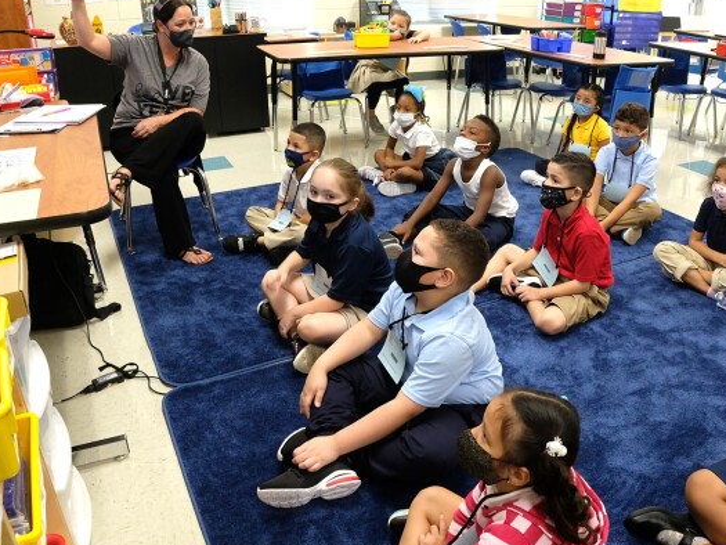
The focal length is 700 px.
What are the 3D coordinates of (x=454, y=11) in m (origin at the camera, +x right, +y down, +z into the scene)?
(1.14, -3.24, 8.59)

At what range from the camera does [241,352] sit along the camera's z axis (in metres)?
2.81

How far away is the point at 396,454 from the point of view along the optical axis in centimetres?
198

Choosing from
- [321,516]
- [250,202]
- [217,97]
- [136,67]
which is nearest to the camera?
[321,516]

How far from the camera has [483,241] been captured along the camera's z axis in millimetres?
1978

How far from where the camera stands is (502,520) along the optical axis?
4.26ft

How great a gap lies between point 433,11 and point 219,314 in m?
6.48

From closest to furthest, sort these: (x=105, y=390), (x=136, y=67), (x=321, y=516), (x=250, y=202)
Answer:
(x=321, y=516)
(x=105, y=390)
(x=136, y=67)
(x=250, y=202)

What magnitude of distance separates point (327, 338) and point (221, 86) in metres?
3.83

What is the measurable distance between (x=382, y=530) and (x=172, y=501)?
62 cm

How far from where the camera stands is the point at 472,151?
3466mm

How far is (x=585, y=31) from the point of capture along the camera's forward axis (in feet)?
19.3

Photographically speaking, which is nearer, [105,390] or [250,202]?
[105,390]

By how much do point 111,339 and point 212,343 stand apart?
414 mm

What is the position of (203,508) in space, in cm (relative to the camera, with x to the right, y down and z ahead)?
(-44, 67, 203)

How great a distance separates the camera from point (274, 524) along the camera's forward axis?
1.96m

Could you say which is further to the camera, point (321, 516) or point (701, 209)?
point (701, 209)

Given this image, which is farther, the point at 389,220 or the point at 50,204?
the point at 389,220

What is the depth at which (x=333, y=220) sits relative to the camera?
8.12ft

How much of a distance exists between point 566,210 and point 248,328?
1437 millimetres

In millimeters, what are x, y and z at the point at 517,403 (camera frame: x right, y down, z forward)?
(297, 250, 1304)

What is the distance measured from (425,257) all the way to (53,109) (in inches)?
82.8

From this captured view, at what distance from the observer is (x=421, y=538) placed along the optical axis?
1.61 metres
